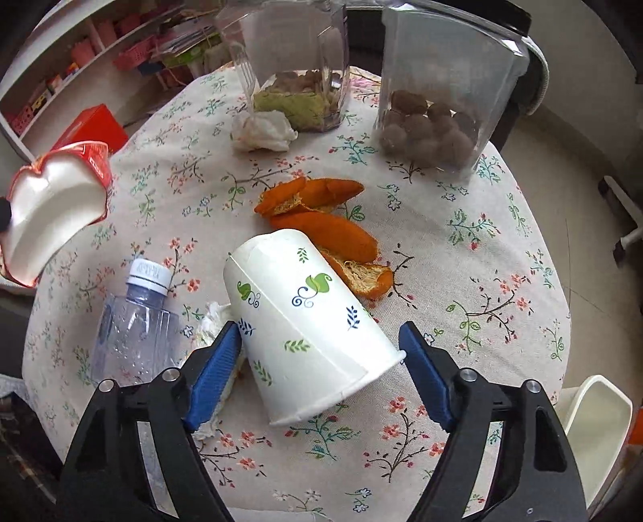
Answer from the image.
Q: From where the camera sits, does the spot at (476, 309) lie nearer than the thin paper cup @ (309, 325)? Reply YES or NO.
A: NO.
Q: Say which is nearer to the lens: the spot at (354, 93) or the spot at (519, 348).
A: spot at (519, 348)
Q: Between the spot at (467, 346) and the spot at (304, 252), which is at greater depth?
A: spot at (467, 346)
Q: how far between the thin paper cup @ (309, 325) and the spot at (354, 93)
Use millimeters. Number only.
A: 260
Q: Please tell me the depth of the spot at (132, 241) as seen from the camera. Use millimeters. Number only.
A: 184
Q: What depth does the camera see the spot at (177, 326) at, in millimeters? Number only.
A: 153
